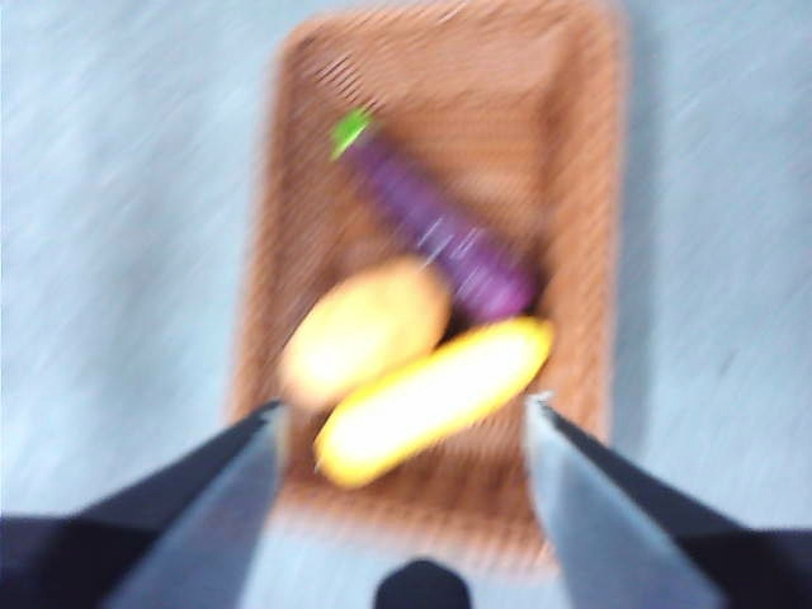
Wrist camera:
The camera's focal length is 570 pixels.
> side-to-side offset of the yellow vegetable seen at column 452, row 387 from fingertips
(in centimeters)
1.9 cm to the right
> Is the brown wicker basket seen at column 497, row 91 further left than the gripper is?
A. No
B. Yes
A. No
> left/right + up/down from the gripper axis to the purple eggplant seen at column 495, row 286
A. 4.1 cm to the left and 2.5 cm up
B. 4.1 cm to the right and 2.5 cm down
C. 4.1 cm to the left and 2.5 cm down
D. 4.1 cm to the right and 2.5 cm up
B. 4.1 cm to the right and 2.5 cm down
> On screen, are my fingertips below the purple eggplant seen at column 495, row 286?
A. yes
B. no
A. yes
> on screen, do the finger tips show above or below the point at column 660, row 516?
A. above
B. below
A. above
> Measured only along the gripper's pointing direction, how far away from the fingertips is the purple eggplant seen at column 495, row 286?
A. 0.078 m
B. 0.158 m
B. 0.158 m
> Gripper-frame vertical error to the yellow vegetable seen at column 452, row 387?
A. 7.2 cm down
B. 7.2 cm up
A. 7.2 cm down
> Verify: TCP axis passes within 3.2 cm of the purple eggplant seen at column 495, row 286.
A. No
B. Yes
A. No
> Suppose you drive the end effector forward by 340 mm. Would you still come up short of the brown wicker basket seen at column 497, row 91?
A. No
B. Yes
A. No
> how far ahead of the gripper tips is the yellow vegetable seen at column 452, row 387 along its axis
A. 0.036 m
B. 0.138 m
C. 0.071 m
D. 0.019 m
B. 0.138 m
